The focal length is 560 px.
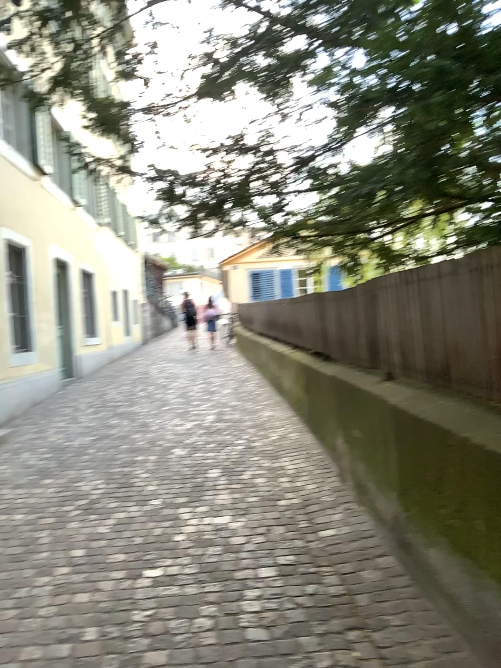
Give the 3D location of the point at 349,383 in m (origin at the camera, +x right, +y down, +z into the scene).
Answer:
(0.67, 0.35, 3.81)

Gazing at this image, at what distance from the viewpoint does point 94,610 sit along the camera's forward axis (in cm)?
258

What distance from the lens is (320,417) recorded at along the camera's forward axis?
196 inches

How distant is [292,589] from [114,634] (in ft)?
2.77

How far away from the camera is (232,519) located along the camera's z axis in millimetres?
3562

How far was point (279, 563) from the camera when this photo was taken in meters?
2.96

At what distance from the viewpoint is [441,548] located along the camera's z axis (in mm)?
2398

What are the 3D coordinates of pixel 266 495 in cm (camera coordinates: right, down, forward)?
(10, 116, 395)

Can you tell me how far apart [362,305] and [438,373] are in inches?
48.4

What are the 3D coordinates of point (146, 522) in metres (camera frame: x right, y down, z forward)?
(-0.67, 1.20, 3.54)

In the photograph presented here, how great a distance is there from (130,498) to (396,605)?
2.08 meters

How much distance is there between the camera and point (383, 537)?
10.3ft

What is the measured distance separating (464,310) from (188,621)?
1.80 m

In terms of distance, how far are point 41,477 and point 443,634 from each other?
3.28m

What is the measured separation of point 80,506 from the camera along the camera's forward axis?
12.5ft

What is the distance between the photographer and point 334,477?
4.23 metres

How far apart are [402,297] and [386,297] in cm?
27

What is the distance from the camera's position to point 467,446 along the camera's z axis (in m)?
2.14
